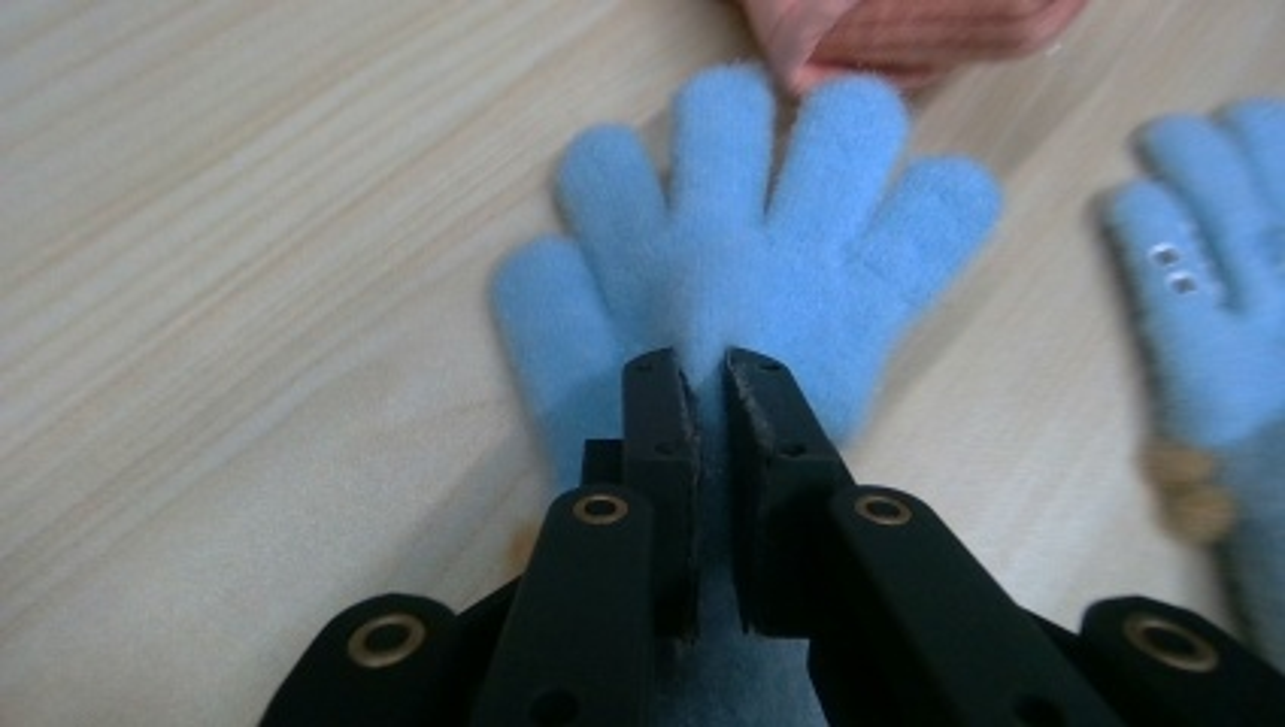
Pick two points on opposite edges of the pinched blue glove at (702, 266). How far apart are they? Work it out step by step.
Real span ≈ 9.8 cm
Edges: (494, 303), (995, 216)
Apparent span = sqrt((995 - 494)^2 + (303 - 216)^2) = 508 px
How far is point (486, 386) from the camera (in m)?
0.123
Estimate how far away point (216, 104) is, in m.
0.140
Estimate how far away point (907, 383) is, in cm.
12.9
